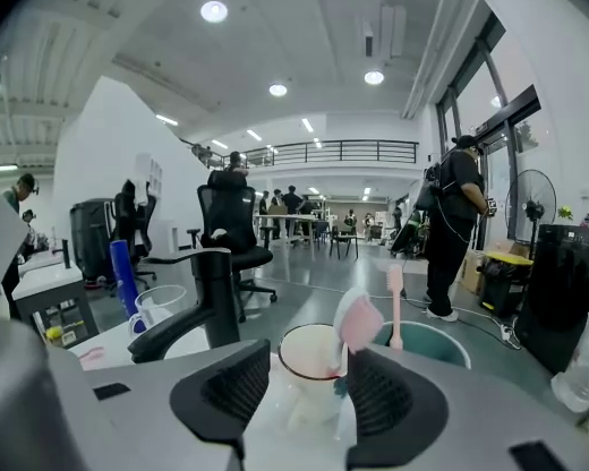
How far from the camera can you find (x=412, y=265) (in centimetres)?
277.7

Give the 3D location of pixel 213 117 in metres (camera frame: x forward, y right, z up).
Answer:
(6.775, -3.638, 5.353)

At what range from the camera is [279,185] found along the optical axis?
7.16 meters

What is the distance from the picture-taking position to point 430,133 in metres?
3.89

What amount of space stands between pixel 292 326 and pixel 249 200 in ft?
3.80

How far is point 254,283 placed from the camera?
1.74 meters

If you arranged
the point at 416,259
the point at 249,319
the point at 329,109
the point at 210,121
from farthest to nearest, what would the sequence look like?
the point at 210,121, the point at 329,109, the point at 416,259, the point at 249,319

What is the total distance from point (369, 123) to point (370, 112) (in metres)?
0.50

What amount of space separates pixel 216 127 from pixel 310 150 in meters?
4.77

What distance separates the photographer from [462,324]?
2.918ft

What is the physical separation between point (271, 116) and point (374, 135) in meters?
4.12

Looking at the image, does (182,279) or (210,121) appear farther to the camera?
(210,121)

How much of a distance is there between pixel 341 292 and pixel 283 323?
78.6 cm

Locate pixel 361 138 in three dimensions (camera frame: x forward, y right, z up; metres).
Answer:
(5.658, 2.360, 3.576)

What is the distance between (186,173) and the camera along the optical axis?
13.488 ft

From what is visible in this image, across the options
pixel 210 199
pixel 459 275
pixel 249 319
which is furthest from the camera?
pixel 459 275

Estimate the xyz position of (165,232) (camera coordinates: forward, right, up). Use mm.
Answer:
(2777, -2331, 108)

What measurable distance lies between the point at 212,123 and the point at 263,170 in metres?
3.79

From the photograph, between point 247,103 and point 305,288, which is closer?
point 305,288

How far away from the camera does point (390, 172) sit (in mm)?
5273

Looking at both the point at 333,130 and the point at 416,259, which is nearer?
the point at 416,259

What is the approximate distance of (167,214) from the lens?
349.5 cm

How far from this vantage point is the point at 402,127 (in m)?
5.09
